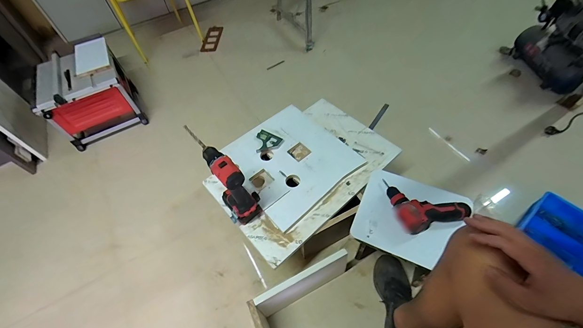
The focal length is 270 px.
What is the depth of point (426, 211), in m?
0.772
